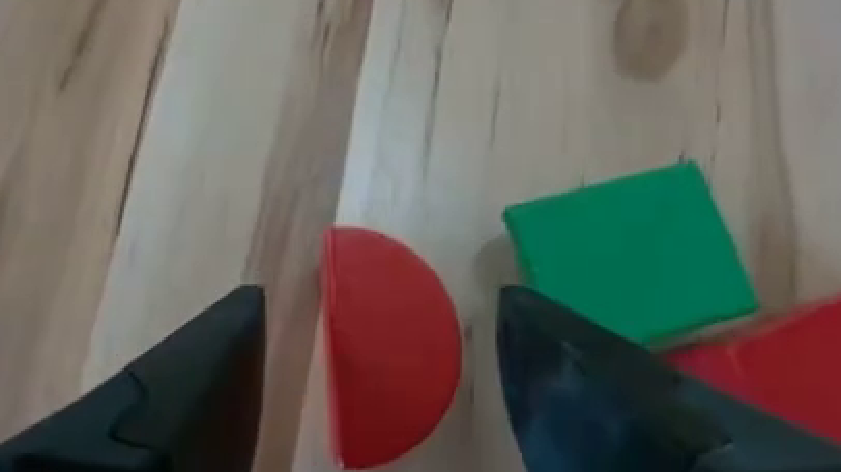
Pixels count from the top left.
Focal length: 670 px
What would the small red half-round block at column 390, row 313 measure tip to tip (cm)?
~3.3 cm

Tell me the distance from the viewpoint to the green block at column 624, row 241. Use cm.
~12.0 cm

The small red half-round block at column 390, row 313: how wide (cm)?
~2.0 cm

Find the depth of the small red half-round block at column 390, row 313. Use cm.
~10.1 cm

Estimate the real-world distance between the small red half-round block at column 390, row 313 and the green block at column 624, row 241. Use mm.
~49 mm

